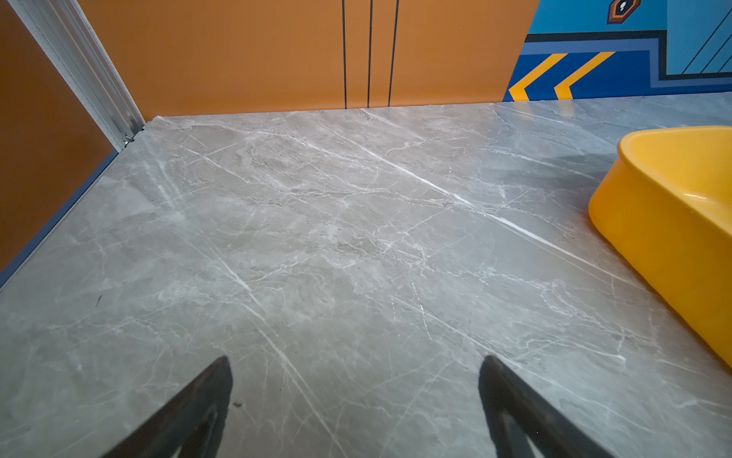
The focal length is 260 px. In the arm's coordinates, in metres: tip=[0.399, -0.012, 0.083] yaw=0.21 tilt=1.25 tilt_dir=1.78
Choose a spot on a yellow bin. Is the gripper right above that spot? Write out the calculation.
Yellow bin: pixel (662, 199)
Spot straight below the gripper: (356, 417)
Gap right in the image ≈ 0.208 m
Gap up in the image ≈ 0.102 m
Image right, in the arm's axes = (cos(yaw), sin(yaw)) = (cos(0.21), sin(0.21)) = (0.978, 0.208)
Image up, in the arm's axes = (-sin(yaw), cos(yaw)) = (-0.208, 0.978)
Move = gap right · image right + gap up · image up = 0.208 · (0.978, 0.208) + 0.102 · (-0.208, 0.978) = (0.182, 0.143) m
New position = tip + move = (0.399, -0.012) + (0.182, 0.143) = (0.581, 0.131) m
Length of the move = √(0.182² + 0.143²) = 0.231 m
Lined up (within 0.02 m)? 0.231 ≥ 0.02, so no
